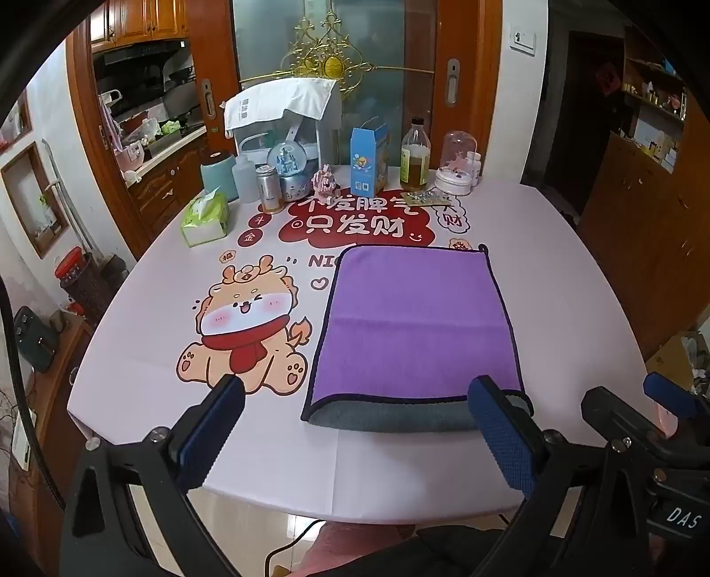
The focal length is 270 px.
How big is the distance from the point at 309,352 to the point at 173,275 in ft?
1.183

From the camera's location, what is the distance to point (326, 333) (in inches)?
15.16

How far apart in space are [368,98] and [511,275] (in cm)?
66.2

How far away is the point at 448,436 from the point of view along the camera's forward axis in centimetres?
28.6

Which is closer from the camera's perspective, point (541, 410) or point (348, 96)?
point (541, 410)

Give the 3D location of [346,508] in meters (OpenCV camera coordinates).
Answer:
(-0.007, 0.227, 0.235)

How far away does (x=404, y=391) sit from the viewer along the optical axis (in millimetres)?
325

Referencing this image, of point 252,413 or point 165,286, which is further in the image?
point 165,286

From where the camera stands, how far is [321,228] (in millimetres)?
563

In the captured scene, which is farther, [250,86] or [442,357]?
[250,86]

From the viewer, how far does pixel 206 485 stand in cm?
24.2

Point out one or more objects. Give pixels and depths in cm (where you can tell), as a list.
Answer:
- green tissue pack (205, 220): 51.5 cm
- snow globe (290, 173): 59.4 cm
- oil bottle (414, 156): 58.9 cm
- metal tin (270, 189): 56.4 cm
- pale pink table (554, 289): 43.5 cm
- glass dome (456, 164)

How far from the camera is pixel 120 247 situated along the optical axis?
110.4 centimetres

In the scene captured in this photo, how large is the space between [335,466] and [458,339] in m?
0.240

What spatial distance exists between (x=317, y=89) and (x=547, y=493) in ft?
2.504

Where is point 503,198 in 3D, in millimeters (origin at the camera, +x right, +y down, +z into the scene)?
(440, -298, 669)

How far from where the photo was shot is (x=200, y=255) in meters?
0.519

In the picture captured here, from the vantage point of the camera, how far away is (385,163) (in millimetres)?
643
